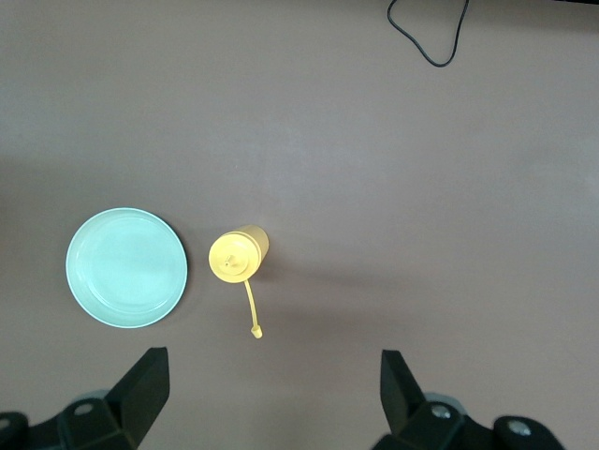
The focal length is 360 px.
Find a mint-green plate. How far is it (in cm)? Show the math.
Pixel: (125, 257)
Edges: (65, 268), (186, 268)
Size in the image = 186 - 65 = 121 px
True size: about 19.7 cm
Depth = focal length * true size / size in the image = 360 * 19.7 / 121 = 58.6 cm
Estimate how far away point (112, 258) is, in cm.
60.4
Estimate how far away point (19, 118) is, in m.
0.595
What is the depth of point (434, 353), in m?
0.625
